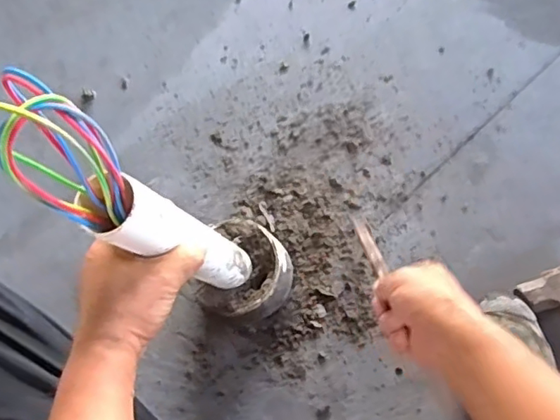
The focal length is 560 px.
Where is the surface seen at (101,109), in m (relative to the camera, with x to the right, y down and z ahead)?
(-0.251, -0.141, 0.788)

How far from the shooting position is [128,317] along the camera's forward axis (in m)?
0.426

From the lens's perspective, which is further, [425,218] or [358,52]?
[358,52]

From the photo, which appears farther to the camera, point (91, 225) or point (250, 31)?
point (250, 31)

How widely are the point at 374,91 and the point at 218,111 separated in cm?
21.9

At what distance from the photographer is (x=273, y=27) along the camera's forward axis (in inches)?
32.39

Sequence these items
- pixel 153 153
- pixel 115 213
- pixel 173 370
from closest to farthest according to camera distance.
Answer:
pixel 115 213, pixel 173 370, pixel 153 153

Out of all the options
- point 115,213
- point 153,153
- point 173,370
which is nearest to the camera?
point 115,213

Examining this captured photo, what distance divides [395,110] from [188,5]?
0.346 meters

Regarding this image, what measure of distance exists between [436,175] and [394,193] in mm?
67

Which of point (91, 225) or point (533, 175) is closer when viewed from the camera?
point (91, 225)

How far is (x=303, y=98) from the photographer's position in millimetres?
784

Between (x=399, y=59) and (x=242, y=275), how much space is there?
39.1 centimetres

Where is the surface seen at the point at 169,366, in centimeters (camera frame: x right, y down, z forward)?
(-13.4, 19.0, 68.4)

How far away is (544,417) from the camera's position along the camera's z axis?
0.377 metres

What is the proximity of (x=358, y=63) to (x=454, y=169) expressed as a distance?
19.9 cm

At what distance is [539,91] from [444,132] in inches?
5.66

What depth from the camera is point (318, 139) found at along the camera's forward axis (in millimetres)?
766

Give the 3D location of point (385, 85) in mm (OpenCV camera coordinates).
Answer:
(147, -172, 780)

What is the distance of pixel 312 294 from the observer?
69.8 cm

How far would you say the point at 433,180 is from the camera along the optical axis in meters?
0.744

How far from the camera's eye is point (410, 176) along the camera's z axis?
0.726 m

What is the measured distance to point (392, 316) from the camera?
51.8cm
